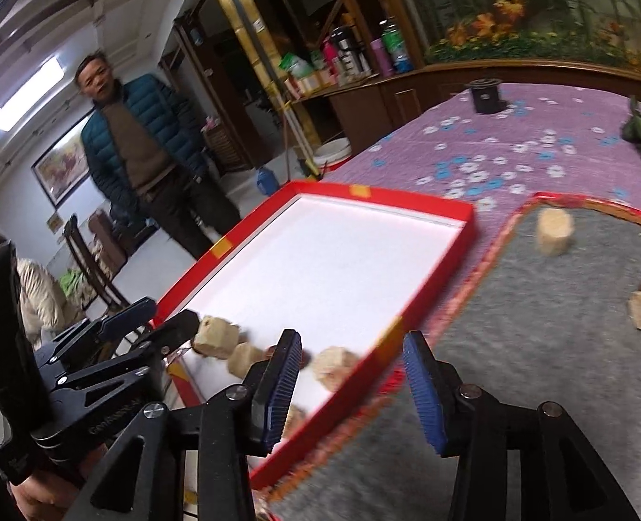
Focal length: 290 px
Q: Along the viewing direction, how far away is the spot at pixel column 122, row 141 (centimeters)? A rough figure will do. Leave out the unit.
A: 92
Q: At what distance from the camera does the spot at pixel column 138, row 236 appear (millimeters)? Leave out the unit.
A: 3845
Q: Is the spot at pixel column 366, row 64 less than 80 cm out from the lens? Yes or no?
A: No
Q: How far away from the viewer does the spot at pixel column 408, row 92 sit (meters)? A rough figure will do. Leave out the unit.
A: 1.29
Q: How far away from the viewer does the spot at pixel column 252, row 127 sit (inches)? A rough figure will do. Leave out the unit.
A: 140
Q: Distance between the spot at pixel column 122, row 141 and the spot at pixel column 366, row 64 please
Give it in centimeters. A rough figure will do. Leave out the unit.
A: 143
